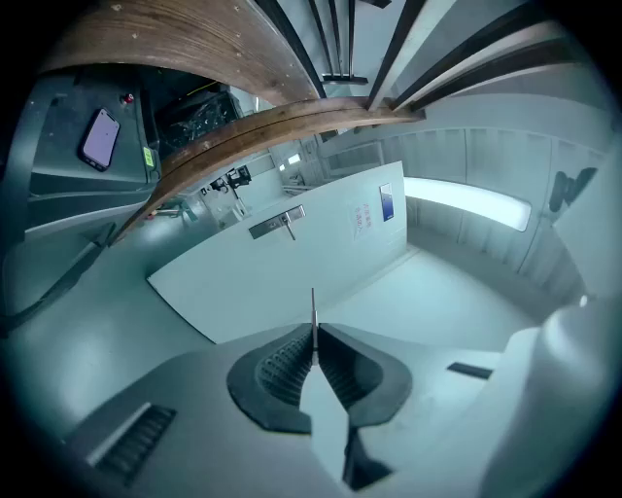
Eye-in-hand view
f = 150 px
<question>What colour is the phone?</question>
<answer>Light purple</answer>
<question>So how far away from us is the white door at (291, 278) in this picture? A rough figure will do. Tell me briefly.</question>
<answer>Estimated at 1015 millimetres.</answer>
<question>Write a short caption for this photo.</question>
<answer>A fisheye view from a gripper facing a pale door with a metal handle, with curved-looking wooden pieces above.</answer>
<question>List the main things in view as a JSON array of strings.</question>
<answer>["gripper jaws", "door", "door handle", "phone", "wooden pieces", "bright light", "blue and white sign"]</answer>
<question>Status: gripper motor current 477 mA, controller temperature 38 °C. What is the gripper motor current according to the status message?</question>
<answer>The gripper motor current is 477 mA.</answer>
